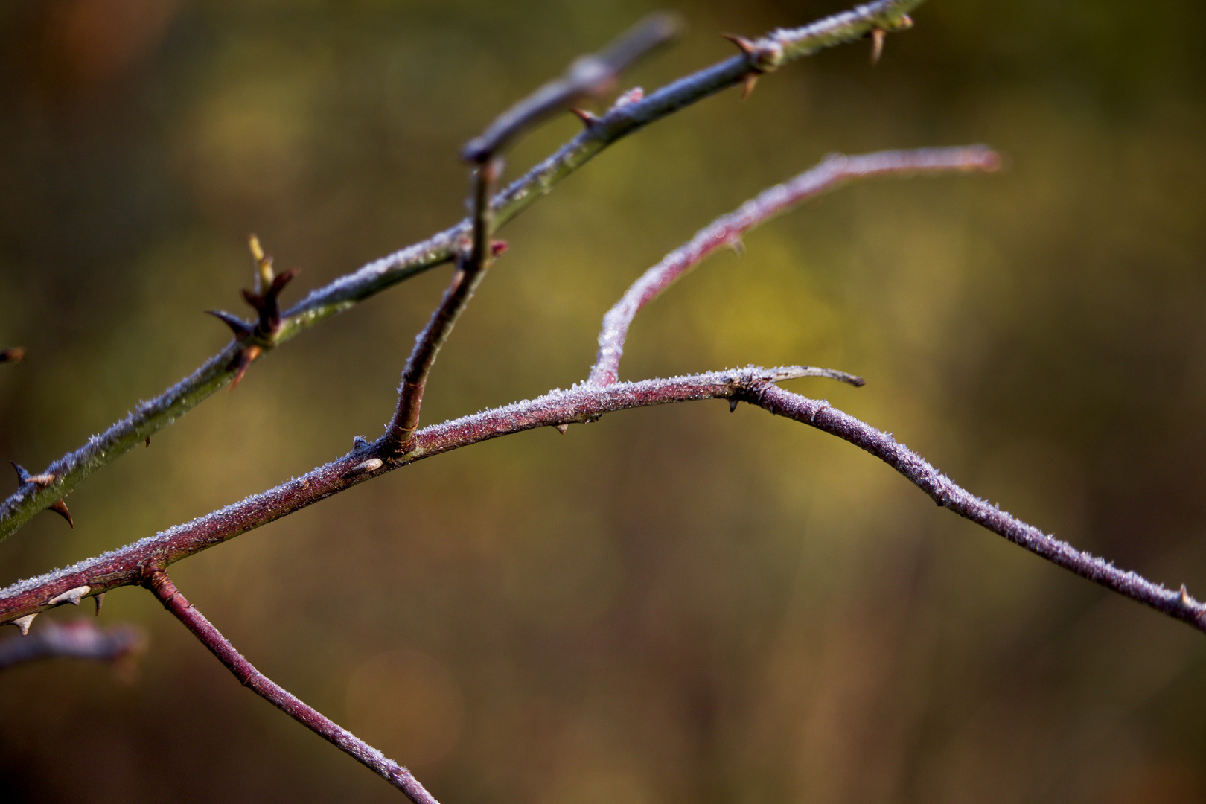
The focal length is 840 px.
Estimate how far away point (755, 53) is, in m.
0.068
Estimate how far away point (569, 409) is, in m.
0.079
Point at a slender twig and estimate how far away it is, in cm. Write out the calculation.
Location: (761, 215)
Edge pixels: (606, 316), (986, 146)
Apparent size = √((986 - 606)² + (316 - 146)²) = 416 px
Real size ≈ 5.6 cm
Distance = focal length · real size / apparent size = 840 · 5.6 / 416 = 11.3 cm
